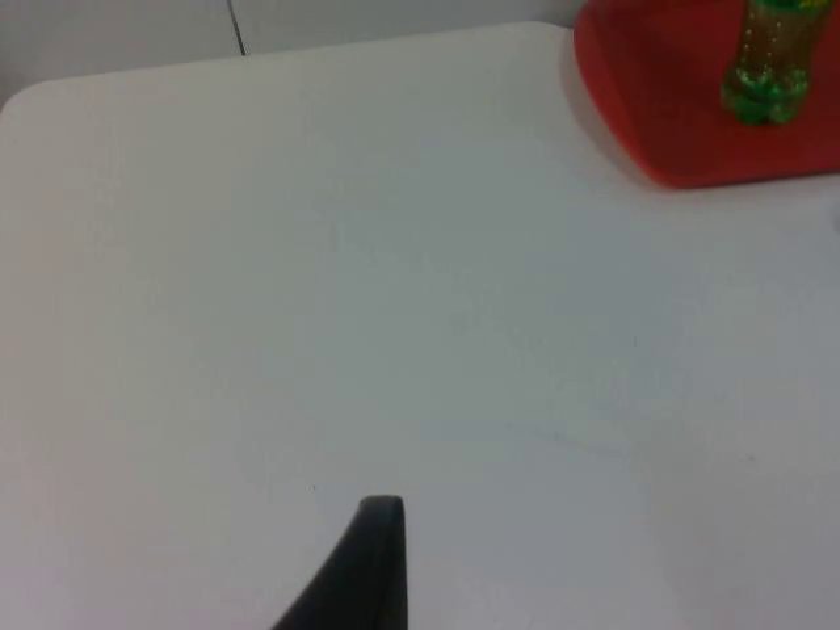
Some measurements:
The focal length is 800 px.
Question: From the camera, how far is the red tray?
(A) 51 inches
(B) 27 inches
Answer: B

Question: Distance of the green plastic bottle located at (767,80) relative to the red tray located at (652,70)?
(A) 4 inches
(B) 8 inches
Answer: A

